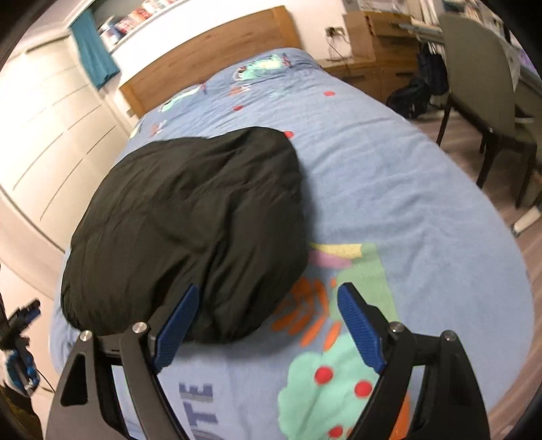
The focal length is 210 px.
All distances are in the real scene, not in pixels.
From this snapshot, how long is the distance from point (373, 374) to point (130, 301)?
287mm

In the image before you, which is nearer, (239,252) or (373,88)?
(239,252)

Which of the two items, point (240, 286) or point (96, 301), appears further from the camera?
point (96, 301)

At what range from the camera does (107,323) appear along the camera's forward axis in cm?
22.8

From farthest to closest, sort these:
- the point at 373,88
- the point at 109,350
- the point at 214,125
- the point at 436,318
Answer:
the point at 373,88 > the point at 214,125 > the point at 436,318 > the point at 109,350

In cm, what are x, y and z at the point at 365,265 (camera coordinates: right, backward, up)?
(11.2, -22.1, -4.4)

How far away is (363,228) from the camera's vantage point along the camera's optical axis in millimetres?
247

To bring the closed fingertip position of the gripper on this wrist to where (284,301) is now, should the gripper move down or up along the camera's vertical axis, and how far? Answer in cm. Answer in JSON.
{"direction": "down", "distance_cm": 5.1}

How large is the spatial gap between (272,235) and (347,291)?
9.7cm

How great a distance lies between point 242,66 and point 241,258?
4.450ft

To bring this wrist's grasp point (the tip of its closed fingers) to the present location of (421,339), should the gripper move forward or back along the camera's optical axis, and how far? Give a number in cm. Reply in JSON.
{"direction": "back", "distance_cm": 6.7}

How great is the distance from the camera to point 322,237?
0.261 meters

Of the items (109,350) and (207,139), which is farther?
(207,139)

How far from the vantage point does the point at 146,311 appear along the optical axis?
0.657 ft

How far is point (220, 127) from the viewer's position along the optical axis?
2.099 ft

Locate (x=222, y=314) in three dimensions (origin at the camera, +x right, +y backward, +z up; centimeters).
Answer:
(-4.2, -17.8, -8.0)

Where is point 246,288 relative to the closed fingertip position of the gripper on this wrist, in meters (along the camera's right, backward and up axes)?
(-0.020, -0.049, -0.017)

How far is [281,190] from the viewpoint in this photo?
21.4cm

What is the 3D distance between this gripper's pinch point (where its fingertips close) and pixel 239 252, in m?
0.064

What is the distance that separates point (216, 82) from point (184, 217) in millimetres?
1240

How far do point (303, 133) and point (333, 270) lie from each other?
33.3cm

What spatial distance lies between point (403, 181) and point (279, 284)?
0.250 meters

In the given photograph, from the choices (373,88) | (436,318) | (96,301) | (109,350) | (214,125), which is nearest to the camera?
(109,350)

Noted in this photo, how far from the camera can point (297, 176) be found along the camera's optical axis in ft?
0.856

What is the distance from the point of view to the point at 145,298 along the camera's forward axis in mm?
200

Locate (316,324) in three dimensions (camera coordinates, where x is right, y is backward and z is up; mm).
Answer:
(52, -206, -105)

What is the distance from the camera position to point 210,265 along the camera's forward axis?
18.5 centimetres
